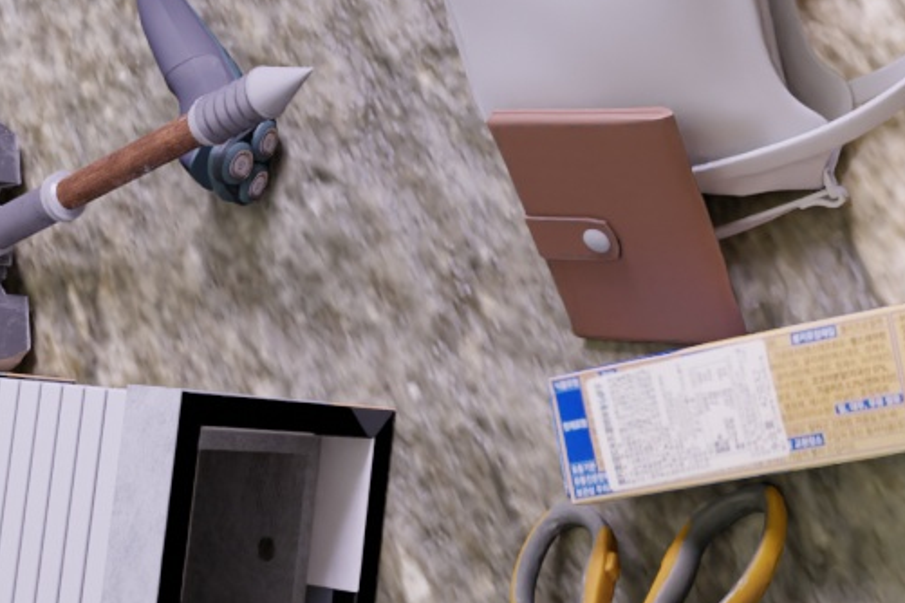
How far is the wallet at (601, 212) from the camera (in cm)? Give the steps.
Edges: (489, 120), (744, 331)
Actual size ≈ 13.7 cm
Size in the image = √((744 − 489)² + (331 − 120)²) = 331 px
Focal length ≈ 1660 px
Distance from the camera = focal length × actual size ÷ size in the image = 1660 × 13.7 ÷ 331 = 68.7 cm
